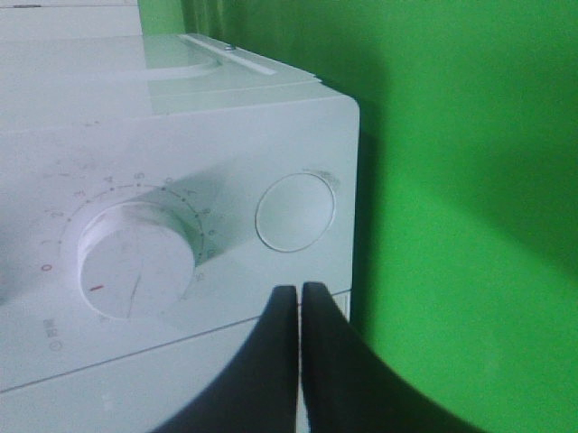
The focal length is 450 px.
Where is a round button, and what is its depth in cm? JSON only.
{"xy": [296, 210], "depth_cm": 18.3}
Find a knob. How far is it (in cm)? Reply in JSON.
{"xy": [136, 262], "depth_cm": 14.8}
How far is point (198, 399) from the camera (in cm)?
6.8
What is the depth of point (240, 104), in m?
0.17
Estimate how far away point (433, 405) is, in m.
0.07
